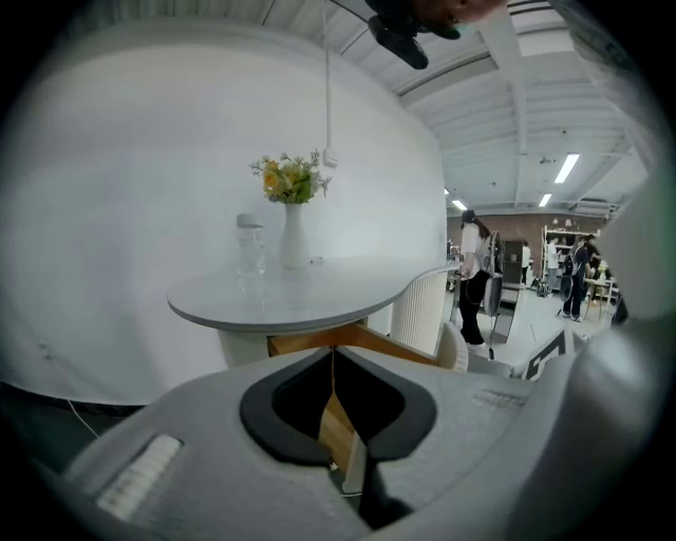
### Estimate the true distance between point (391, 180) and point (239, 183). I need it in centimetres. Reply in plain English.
From point (391, 180) to point (239, 183) it is 110.6 cm.

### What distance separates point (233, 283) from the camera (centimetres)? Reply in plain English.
Relative to the camera, point (233, 283) sits at a depth of 29.3 cm.

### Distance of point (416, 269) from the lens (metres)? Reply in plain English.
Relative to the camera, point (416, 269) sits at a depth of 0.454 m.

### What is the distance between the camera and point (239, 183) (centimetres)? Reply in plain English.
The z-distance from the camera to point (239, 183) is 57.4 cm.

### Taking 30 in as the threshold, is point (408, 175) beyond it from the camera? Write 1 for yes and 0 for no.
1

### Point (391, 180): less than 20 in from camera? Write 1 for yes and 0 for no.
0

